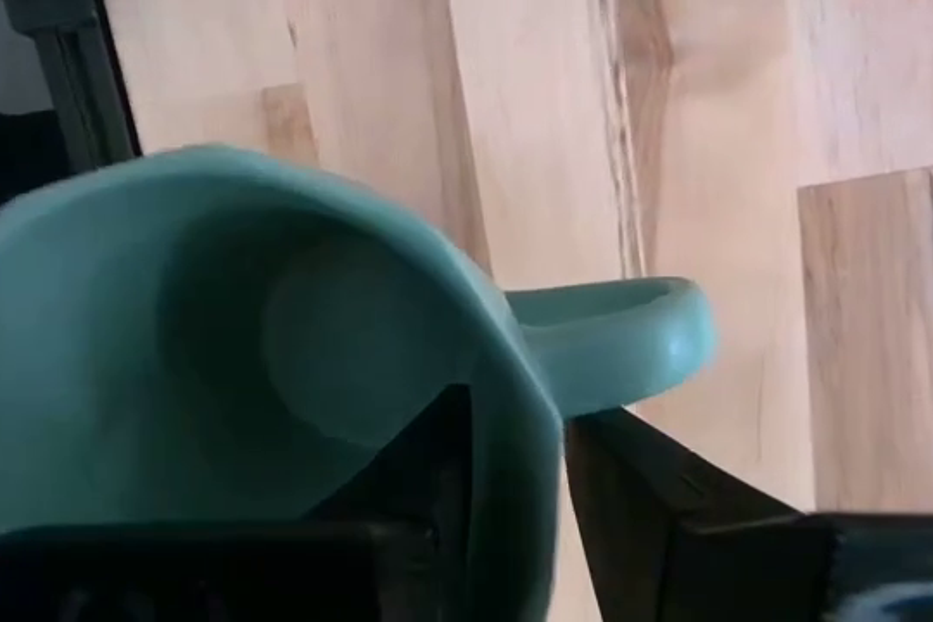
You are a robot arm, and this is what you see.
Seen from the reverse side of a transparent slide of this photo, which side of the green mug @ (203, 320) is the handle @ (621, 334) on: right or left?
left
To make the green mug @ (203, 320) as far from the camera as the handle @ (621, 334), which way would the green mug @ (203, 320) need to move, toward the camera or away from the camera?
toward the camera
If a laser pointer held at the handle @ (621, 334) put its dot on the green mug @ (203, 320), in which direction across the image was it shining, right or left?
left
